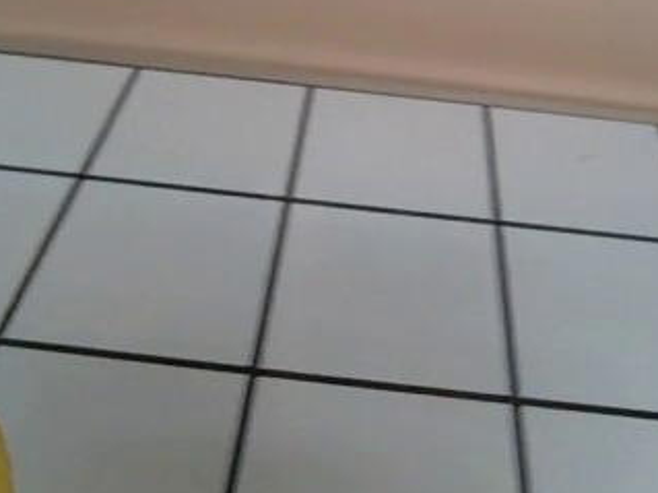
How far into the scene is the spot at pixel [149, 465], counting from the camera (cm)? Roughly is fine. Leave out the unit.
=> 29
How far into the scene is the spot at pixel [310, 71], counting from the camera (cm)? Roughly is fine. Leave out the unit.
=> 47
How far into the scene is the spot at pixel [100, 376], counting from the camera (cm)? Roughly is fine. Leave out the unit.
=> 31
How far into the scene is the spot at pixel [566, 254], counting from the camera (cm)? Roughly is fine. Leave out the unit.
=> 37
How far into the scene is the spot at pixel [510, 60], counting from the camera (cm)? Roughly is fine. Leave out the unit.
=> 48
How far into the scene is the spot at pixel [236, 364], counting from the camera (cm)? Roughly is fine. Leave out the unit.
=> 32
